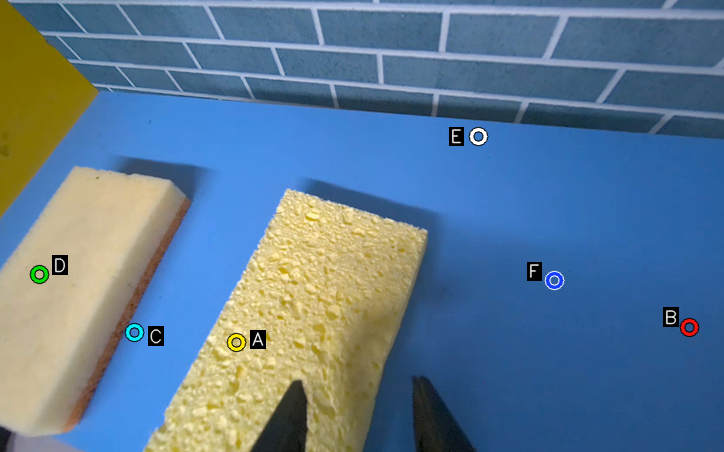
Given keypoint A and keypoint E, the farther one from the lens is keypoint E.
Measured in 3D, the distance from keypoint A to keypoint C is three inches.
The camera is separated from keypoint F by five inches.
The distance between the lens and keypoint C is six inches.
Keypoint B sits five inches from the camera.
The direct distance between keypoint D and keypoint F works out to ten inches.
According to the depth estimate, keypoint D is six inches from the camera.
